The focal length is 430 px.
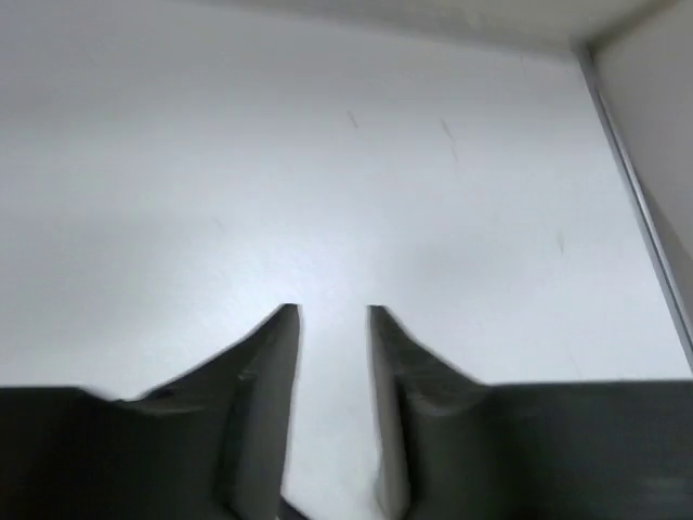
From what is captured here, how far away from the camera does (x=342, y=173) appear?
37.0 centimetres

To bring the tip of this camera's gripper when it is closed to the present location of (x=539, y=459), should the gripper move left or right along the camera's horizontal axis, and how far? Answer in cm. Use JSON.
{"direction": "right", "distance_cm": 2.0}

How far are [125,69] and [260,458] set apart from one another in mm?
338

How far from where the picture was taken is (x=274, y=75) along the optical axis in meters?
0.371

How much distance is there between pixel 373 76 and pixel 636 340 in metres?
0.399

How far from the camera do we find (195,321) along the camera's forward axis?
291mm

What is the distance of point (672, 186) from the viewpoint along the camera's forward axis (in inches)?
22.22

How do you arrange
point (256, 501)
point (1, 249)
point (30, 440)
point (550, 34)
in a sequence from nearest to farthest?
point (30, 440)
point (256, 501)
point (1, 249)
point (550, 34)

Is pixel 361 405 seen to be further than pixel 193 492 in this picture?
Yes

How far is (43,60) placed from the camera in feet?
0.980

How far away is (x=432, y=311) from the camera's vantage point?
368 millimetres

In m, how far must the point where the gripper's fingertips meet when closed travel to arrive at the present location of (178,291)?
0.182

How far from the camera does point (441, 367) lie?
0.292 ft

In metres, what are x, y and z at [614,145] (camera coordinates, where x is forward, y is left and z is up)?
(0.557, -0.352, 0.160)

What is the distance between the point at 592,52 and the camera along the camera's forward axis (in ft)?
2.100

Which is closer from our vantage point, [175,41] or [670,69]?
[175,41]

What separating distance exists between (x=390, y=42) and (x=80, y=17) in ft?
0.908

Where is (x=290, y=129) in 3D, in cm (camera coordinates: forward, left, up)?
(36.2, 5.0, 11.7)

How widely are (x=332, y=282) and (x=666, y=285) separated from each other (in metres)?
0.434

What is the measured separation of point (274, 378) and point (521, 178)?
43.1 cm

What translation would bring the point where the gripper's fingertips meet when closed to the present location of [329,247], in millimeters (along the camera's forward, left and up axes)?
(197, 10, 31)

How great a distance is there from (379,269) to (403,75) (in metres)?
0.212

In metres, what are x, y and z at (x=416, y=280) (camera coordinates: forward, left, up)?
(0.370, -0.058, -0.012)

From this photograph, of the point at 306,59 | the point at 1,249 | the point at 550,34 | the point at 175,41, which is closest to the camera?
the point at 1,249

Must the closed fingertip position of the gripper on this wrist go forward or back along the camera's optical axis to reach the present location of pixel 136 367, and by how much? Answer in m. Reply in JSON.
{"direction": "forward", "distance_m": 0.120}

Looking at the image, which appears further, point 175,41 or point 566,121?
point 566,121

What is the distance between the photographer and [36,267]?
10.37 inches
